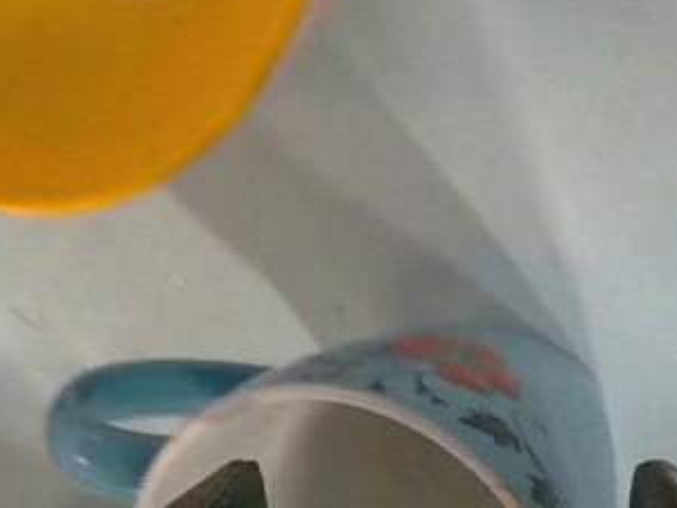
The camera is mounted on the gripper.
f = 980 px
How far from the camera would you say pixel (673, 247) is? Answer in centimetres. 22.3 cm
How far does pixel (517, 251) lie from the point of view of this shot? Answer in centimetres. 23.9 cm
hey which is further back, pixel (452, 229) or pixel (235, 12) pixel (452, 229)
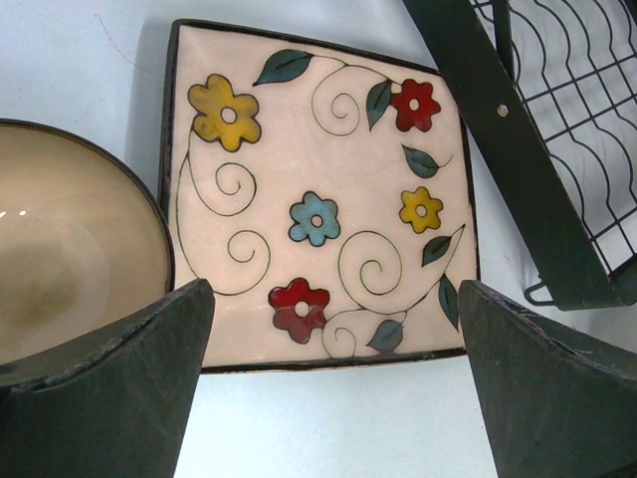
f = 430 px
How far from the camera would you say pixel (340, 373) is? Answer in centimetres. 27.2 cm
How far does pixel (396, 345) lie from the point of view of this shot? Answer in centimetres. 26.9 cm
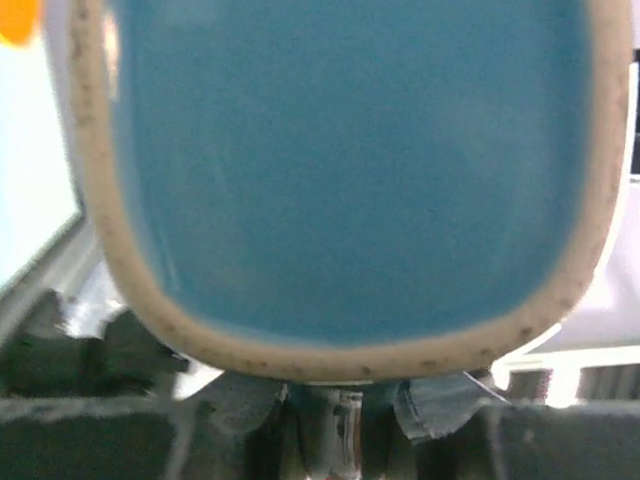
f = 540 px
How far from the camera would you say pixel (483, 121) is? Answer in centimetres. 7.4 cm
How far does pixel (275, 200) lie from the point of view of this shot? Answer in centimetres. 8.0 cm
